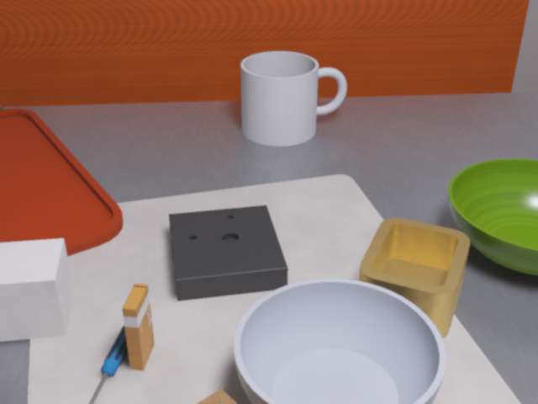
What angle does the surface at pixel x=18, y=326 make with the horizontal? 90 degrees
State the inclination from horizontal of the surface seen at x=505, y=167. 77 degrees
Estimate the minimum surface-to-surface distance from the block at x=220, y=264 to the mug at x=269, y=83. 159 mm
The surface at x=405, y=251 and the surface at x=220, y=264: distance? 149 mm
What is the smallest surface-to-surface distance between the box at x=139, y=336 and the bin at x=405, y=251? 149 mm
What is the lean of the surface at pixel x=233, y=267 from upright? 90 degrees
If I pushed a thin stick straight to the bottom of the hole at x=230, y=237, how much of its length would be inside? 5 mm
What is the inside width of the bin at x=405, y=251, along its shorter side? 52 mm
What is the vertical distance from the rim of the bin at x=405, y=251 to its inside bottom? 34 mm
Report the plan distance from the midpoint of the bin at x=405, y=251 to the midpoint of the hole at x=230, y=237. 150 mm
